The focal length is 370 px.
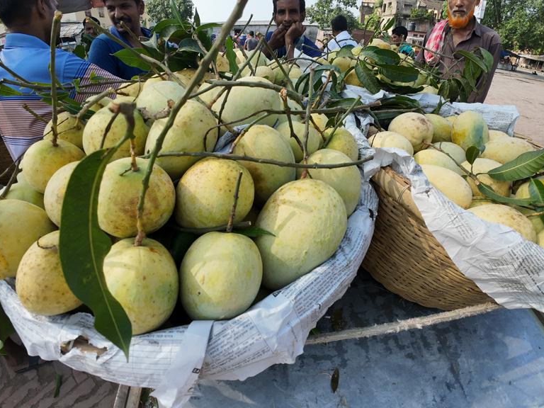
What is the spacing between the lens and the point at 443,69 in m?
2.86

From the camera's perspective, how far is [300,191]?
1.02m

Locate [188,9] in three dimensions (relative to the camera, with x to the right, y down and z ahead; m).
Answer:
(-9.42, -21.86, 41.80)

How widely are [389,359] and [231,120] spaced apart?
3.19 ft

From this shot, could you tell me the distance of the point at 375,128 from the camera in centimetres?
173

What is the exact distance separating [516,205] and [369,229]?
633mm

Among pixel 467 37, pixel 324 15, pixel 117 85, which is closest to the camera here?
pixel 117 85

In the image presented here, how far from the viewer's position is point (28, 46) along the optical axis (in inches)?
68.6

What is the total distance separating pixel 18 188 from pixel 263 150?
75 centimetres

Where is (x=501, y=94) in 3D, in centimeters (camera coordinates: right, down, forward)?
(712, -339, 1135)

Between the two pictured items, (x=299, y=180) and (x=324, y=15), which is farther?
(x=324, y=15)

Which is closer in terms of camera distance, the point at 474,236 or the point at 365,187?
the point at 474,236

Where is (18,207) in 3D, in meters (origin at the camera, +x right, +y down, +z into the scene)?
(-0.66, 0.01, 0.97)

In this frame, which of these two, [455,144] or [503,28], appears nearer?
[455,144]

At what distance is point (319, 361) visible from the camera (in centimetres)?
120

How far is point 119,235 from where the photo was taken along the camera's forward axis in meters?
0.92

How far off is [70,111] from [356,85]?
153 cm

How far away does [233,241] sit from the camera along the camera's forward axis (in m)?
0.90

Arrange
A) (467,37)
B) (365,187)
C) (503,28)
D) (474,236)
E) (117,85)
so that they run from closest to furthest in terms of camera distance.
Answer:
1. (474,236)
2. (365,187)
3. (117,85)
4. (467,37)
5. (503,28)

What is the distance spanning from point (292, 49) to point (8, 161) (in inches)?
86.7

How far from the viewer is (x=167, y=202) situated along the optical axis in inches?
36.1

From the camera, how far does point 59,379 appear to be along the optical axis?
207cm

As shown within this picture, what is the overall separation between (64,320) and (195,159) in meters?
0.52
